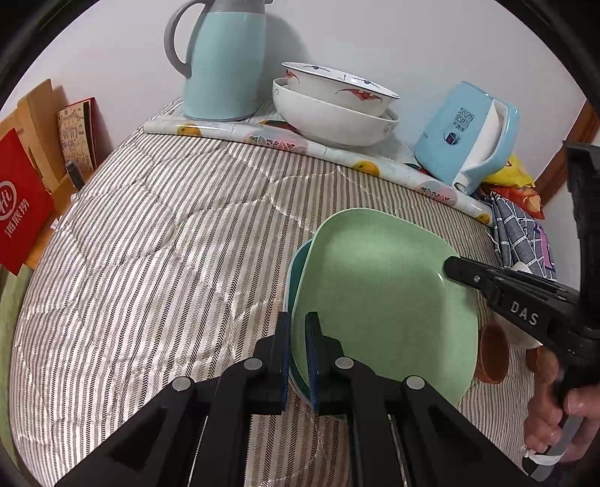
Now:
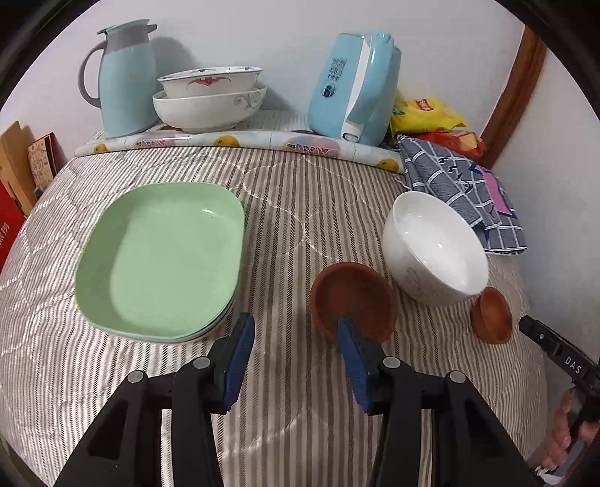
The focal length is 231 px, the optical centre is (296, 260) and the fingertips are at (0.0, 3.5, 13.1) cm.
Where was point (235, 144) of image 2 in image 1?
[375, 173]
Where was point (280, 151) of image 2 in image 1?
[411, 190]
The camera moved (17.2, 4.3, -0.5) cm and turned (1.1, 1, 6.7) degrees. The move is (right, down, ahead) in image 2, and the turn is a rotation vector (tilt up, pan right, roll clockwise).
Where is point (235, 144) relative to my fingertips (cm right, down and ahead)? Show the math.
Match in image 1: (375, 173)
Lens distortion: too large to triangulate
Estimated depth ≈ 28.9 cm
Right of the camera ≈ -8.6 cm
Down from the camera ≈ -16.4 cm
From the fingertips = (right, down, depth) − fingertips = (-8.6, -16.4, 28.9) − (0.0, 3.5, 13.1) = (-8.6, -19.9, 15.8) cm
If I closed now, would that point be between the fingertips? no
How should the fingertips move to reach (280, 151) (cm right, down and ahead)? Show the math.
Match in image 1: (411, 190)
Lens distortion: too large to triangulate
Estimated depth ≈ 30.8 cm
Right of the camera ≈ -2.3 cm
Down from the camera ≈ -15.8 cm
From the fingertips = (right, down, depth) − fingertips = (-2.3, -15.8, 30.8) − (0.0, 3.5, 13.1) = (-2.3, -19.3, 17.7) cm
If I closed now, would that point be between the fingertips? no
